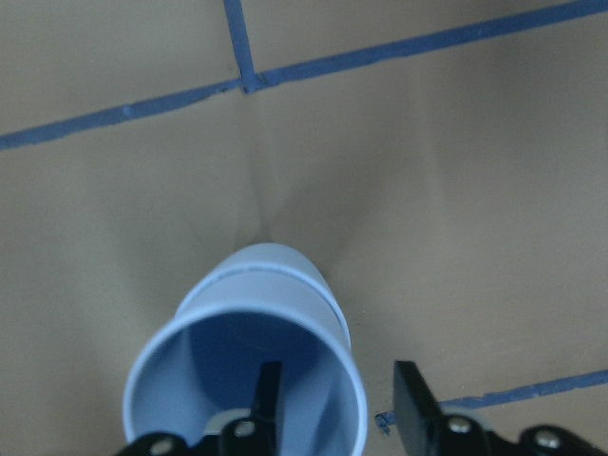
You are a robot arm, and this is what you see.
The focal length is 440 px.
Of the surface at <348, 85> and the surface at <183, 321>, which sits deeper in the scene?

the surface at <348, 85>

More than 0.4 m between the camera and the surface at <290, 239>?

no

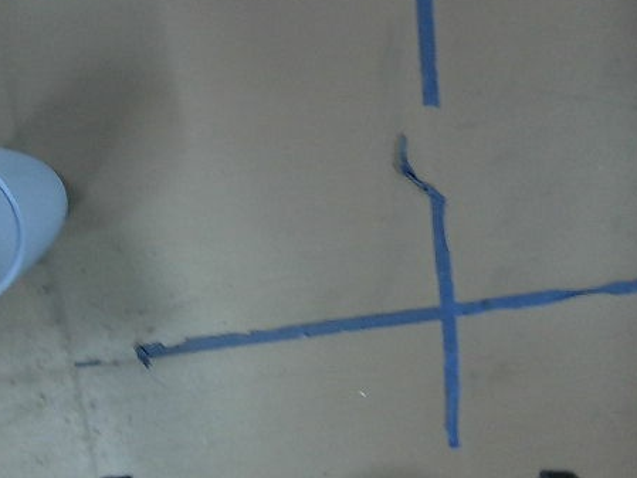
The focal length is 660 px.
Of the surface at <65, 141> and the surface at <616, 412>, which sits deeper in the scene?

the surface at <616, 412>

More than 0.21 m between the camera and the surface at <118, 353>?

yes

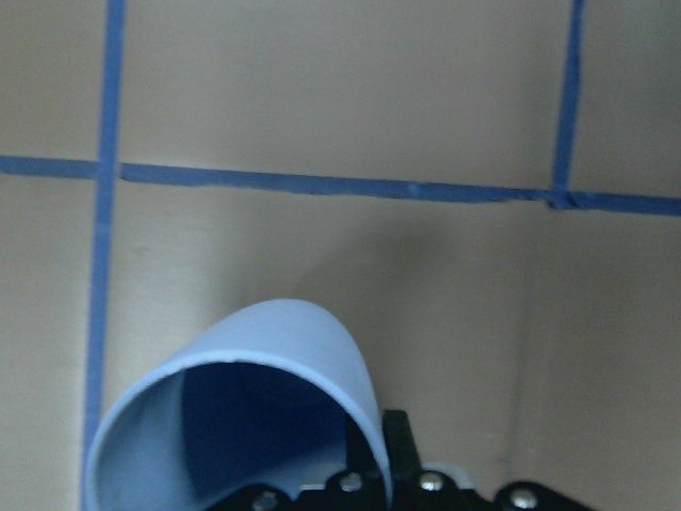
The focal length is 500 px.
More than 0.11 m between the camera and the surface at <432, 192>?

yes

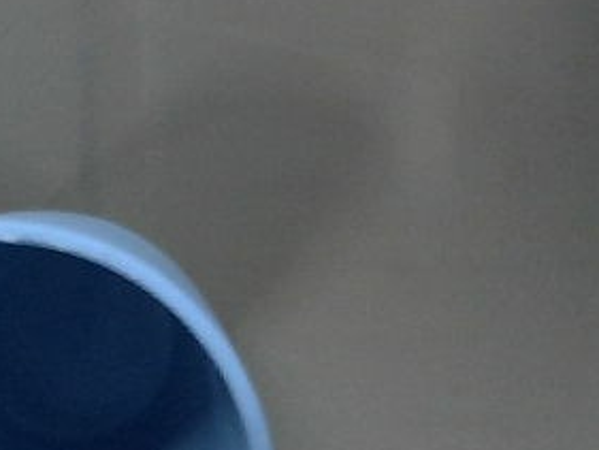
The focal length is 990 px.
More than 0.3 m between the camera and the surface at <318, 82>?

no

